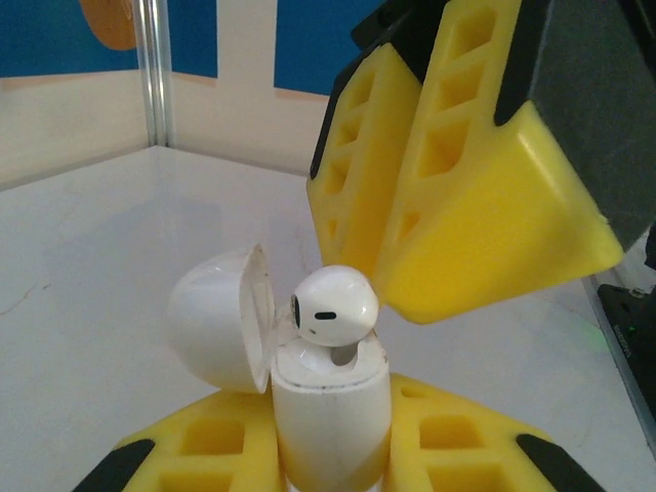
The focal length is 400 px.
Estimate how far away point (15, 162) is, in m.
0.551
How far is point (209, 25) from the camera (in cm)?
68.6
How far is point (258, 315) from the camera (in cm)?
7.1
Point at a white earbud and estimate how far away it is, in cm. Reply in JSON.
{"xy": [333, 304], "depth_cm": 6.4}
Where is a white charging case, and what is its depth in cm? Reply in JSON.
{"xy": [330, 405], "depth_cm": 6.0}
